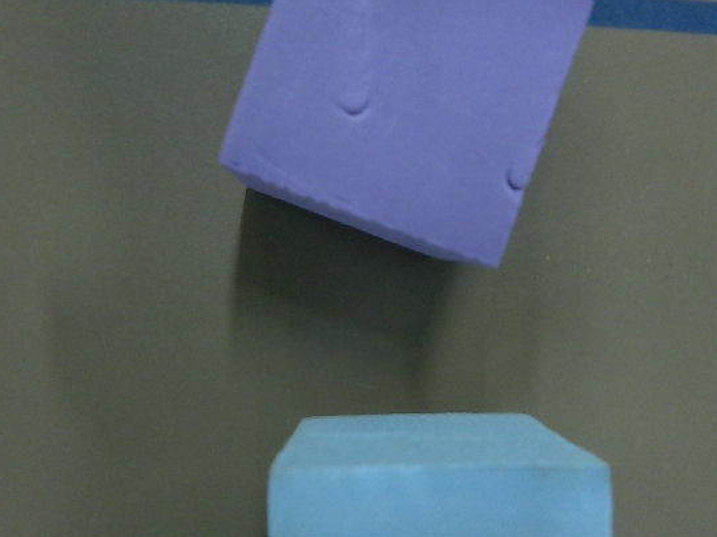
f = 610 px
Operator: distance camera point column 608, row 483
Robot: About 11.1 cm.
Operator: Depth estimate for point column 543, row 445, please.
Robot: 12.8 cm, roughly.
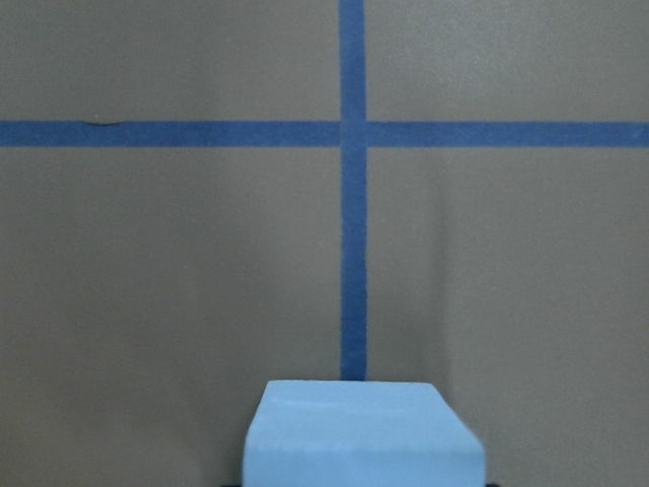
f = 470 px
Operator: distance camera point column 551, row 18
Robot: About 18.2 cm.
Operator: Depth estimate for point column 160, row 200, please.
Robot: 17.8 cm, roughly.
